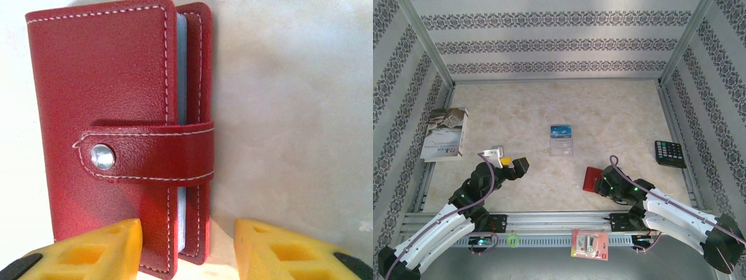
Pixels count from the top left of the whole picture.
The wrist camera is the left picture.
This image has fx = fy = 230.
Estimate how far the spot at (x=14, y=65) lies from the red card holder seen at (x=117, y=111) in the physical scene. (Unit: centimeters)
Approximately 9.2 cm
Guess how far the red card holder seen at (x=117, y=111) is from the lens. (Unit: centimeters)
Approximately 8.0 cm
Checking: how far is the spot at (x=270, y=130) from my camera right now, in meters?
Approximately 0.081 m
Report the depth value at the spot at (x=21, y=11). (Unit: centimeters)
Approximately 11.7 cm
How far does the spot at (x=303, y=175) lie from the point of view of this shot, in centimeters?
Approximately 7.9 cm
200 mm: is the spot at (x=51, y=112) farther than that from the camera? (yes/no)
No
